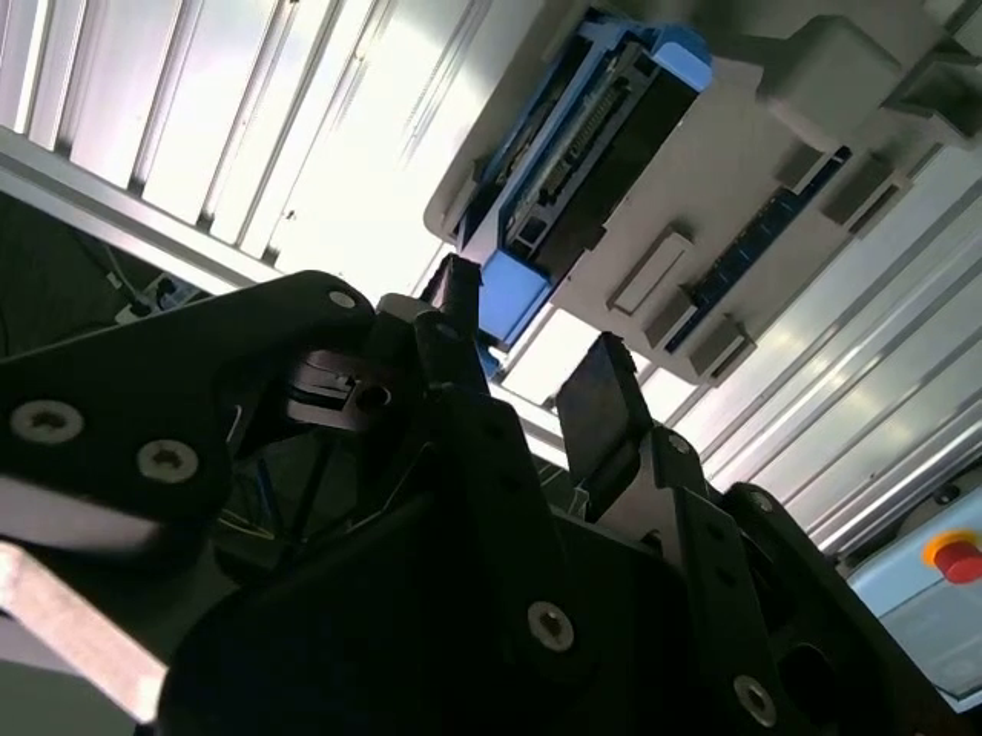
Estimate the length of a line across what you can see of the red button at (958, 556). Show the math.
True size ≈ 2.7 cm
Edge pixels: (958, 542), (958, 583)
Apparent size = 583 − 542 = 41 px
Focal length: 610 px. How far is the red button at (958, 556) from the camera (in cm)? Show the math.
Distance from the camera = focal length × true size / apparent size = 610 × 2.7 / 41 = 40.2 cm
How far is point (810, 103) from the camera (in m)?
0.175
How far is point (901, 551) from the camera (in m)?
0.424
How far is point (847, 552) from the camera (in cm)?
47.8
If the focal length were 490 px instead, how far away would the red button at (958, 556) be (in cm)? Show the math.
Distance from the camera = focal length × true size / apparent size = 490 × 2.7 / 41 = 32.3 cm
